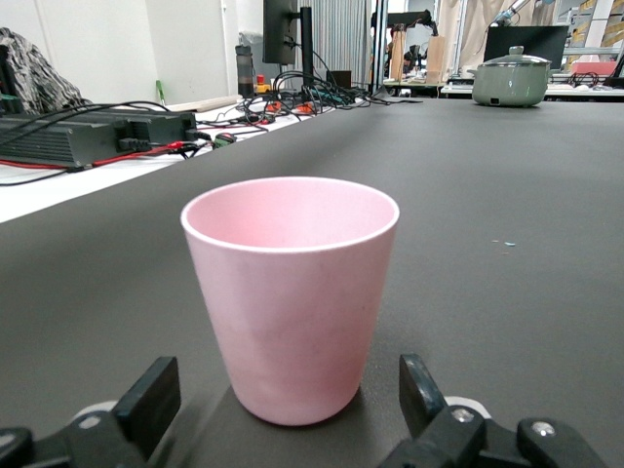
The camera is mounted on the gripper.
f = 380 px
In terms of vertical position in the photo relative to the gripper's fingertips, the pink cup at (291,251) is further up.
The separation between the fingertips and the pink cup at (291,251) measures 8.7 centimeters.
